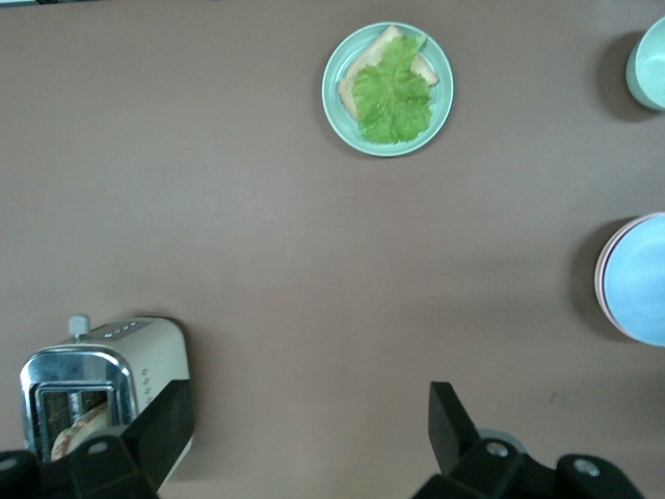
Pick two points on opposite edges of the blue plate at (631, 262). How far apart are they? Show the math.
Actual size ≈ 17.0 cm
Edge pixels: (630, 222), (630, 336)
Apparent size = 336 − 222 = 114 px
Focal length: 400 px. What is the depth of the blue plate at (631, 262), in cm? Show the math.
Distance from the camera = focal length × actual size / apparent size = 400 × 17.0 / 114 = 59.6 cm
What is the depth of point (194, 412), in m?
0.69
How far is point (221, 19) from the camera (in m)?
0.63
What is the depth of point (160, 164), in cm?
65.5
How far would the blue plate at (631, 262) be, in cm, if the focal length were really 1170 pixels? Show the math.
Distance from the camera = focal length × actual size / apparent size = 1170 × 17.0 / 114 = 174.5 cm
